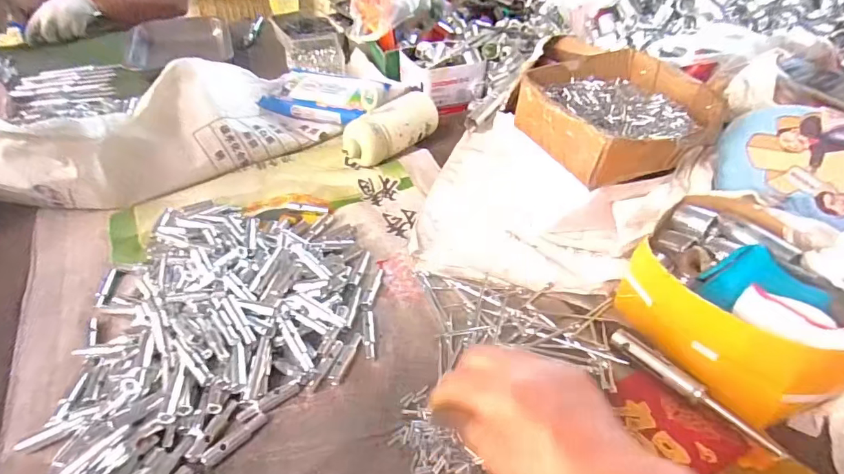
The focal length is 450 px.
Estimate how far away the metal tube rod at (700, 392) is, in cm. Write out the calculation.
Edge pixels: (613, 333), (784, 457)
Physical size ≈ 17.5 cm
Apparent size = √((784 − 613)² + (457 − 333)²) = 211 px
Depth = focal length × physical size / apparent size = 450 × 17.5 / 211 = 37.3 cm
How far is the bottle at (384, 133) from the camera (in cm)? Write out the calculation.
Edge pixels: (343, 152), (436, 106)
Physical size ≈ 14.9 cm
Apparent size = √((436 − 343)² + (152 − 106)²) = 104 px
Depth = focal length × physical size / apparent size = 450 × 14.9 / 104 = 64.5 cm
